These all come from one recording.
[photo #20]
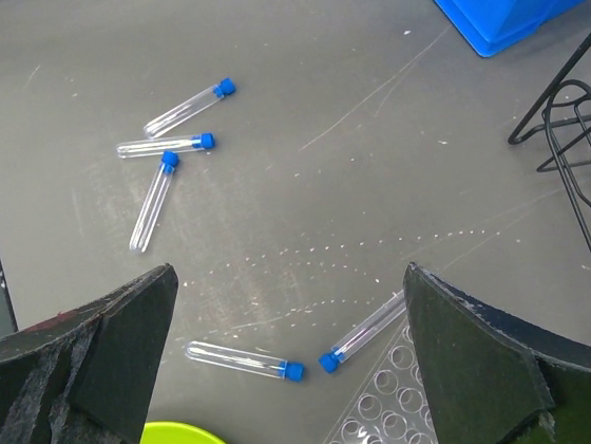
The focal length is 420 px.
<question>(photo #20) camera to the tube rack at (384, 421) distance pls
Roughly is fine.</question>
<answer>29cm.</answer>
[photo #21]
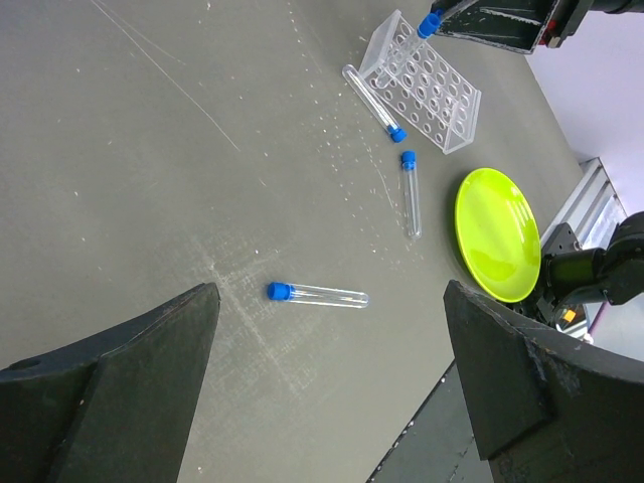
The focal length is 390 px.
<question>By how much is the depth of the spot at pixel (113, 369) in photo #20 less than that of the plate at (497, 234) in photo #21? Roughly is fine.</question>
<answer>35cm.</answer>
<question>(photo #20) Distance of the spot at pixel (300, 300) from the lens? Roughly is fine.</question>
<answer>31cm.</answer>
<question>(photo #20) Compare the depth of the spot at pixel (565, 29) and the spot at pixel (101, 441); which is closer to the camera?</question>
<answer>The spot at pixel (101, 441).</answer>
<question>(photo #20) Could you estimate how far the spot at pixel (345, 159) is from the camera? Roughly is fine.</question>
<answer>34cm.</answer>
